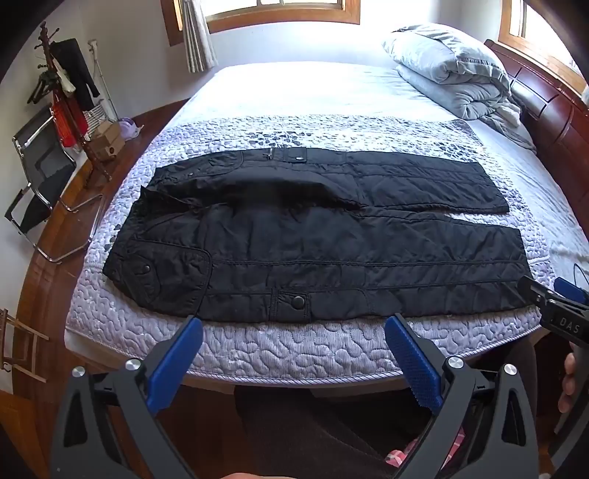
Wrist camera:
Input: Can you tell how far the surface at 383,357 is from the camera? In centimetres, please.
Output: approx. 24.7 centimetres
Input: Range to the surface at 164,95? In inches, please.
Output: approx. 67.9 inches
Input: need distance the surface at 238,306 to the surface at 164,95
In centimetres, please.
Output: approx. 264.0 centimetres
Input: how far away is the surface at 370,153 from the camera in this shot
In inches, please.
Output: approx. 18.0 inches
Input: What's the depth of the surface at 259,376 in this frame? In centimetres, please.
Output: approx. 24.8 centimetres
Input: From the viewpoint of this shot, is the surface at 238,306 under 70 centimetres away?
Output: yep
